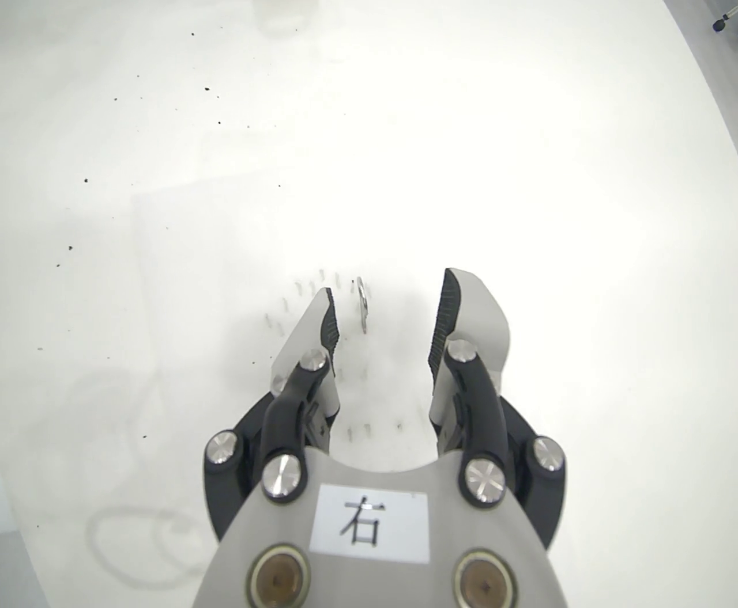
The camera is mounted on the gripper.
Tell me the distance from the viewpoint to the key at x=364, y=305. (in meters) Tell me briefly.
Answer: Roughly 0.149 m from the viewpoint.
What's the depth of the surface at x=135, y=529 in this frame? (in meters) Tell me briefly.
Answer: I'd estimate 0.127 m.
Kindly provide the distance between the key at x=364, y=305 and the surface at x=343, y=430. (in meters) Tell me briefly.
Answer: Approximately 0.066 m.
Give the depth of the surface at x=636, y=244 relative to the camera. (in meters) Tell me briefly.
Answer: Looks like 0.174 m.
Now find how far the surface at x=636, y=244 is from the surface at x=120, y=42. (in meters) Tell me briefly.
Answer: Best guess: 0.361 m.
